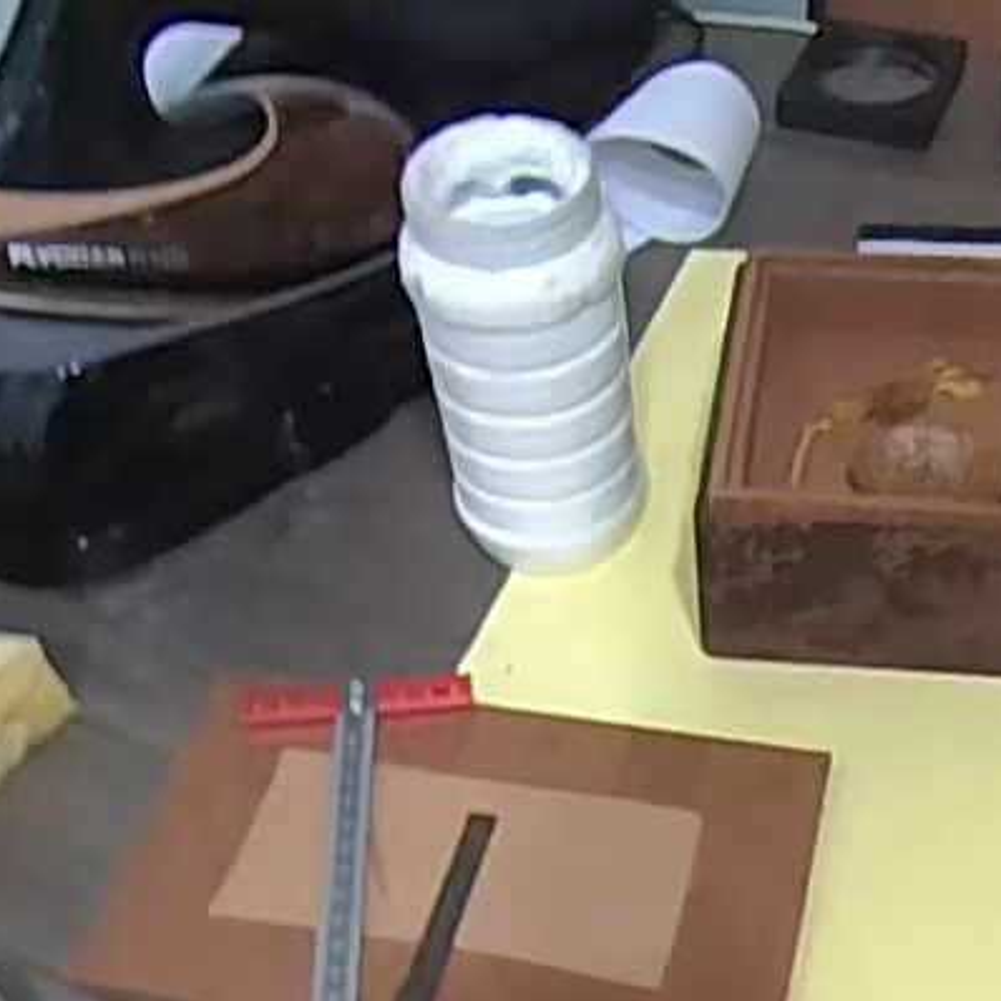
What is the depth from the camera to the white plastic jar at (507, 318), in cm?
57.4
